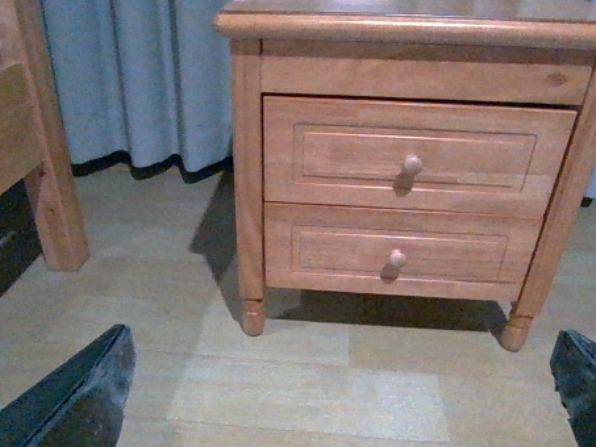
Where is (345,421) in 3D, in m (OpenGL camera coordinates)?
(0.063, -0.264, -0.692)

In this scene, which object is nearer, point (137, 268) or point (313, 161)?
point (313, 161)

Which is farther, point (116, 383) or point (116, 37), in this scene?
point (116, 37)

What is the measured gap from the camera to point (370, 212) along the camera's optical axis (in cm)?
67.0

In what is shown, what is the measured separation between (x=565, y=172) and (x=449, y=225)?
14.6 cm

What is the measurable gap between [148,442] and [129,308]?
0.931 feet

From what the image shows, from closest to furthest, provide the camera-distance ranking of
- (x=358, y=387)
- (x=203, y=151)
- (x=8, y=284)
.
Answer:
(x=358, y=387), (x=8, y=284), (x=203, y=151)

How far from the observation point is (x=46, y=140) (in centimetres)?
82.1

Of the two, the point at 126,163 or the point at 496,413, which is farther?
the point at 126,163

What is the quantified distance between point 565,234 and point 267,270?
1.279 feet

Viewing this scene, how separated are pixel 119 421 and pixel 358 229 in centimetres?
60.1

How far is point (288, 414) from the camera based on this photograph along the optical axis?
70.1 cm

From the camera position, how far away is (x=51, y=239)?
928 mm

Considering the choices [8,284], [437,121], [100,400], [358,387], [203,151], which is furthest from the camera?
[203,151]

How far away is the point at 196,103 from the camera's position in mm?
1116

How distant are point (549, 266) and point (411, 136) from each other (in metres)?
0.26

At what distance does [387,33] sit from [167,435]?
1.808 feet

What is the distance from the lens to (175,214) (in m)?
1.17

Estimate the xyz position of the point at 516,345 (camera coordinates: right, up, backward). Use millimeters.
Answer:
(331, -184, -789)

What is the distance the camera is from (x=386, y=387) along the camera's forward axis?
0.74 metres

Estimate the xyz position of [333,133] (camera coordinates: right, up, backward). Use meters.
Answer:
(0.042, 0.106, -0.622)

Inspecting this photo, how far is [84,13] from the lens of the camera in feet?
3.38

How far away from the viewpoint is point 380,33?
0.55m
